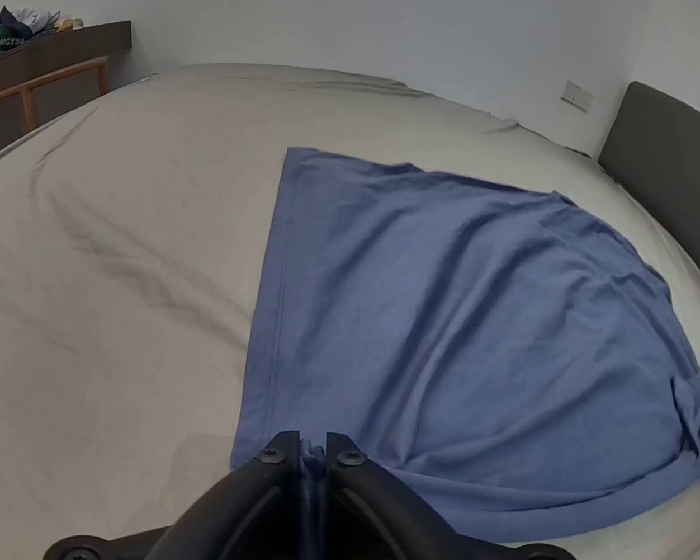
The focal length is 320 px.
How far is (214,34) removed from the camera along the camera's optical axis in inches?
38.72

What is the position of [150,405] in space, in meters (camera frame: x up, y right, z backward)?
(-0.075, -0.119, -0.156)

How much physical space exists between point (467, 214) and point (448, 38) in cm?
113.2

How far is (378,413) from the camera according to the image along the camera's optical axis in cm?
18.1

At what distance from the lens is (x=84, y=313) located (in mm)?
185

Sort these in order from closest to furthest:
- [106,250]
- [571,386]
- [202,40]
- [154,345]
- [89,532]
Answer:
[89,532], [154,345], [571,386], [106,250], [202,40]

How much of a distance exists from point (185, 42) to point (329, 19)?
0.610 m

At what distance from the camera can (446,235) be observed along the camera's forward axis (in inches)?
12.56

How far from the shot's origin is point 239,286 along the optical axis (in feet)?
0.783

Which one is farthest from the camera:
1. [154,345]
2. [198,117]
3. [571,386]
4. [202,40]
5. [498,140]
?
[202,40]

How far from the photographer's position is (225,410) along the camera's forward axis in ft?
0.547

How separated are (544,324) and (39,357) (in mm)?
413

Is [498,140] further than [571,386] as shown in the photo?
Yes

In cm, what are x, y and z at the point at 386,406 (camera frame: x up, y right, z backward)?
(-7.7, 2.4, -18.5)

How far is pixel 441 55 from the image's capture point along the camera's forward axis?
106.4cm

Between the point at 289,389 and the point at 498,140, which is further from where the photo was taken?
the point at 498,140

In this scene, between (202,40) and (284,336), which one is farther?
(202,40)

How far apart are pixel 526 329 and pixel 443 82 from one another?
4.165ft

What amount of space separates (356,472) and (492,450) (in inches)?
5.56

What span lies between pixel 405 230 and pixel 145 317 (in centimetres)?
24.9

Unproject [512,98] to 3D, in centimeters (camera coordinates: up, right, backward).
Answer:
(79.8, 73.1, -115.7)

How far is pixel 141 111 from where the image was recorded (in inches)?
21.26

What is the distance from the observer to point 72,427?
128 mm
